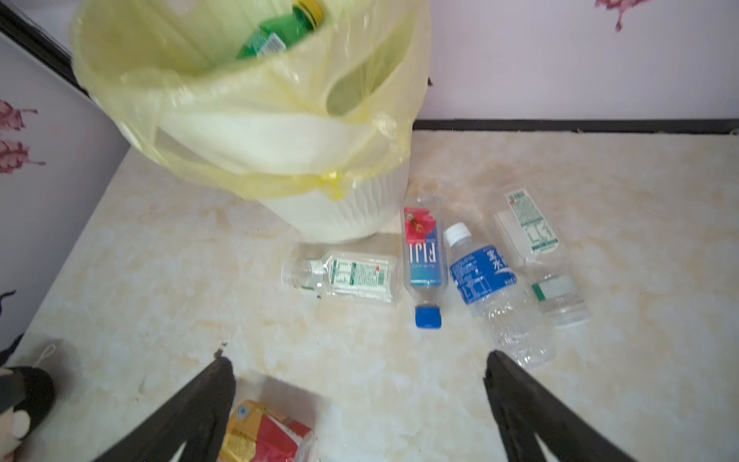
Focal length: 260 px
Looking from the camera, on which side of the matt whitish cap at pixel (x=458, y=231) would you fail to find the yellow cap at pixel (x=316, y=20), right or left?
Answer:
Right.
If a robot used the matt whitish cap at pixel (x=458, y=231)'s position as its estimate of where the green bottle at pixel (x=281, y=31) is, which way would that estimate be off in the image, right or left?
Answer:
Right.
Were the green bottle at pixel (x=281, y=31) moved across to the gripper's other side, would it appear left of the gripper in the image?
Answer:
No.
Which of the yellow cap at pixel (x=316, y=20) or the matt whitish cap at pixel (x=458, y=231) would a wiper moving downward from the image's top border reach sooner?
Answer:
The yellow cap.
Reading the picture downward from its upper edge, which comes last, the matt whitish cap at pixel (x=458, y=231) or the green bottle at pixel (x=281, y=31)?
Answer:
The matt whitish cap.
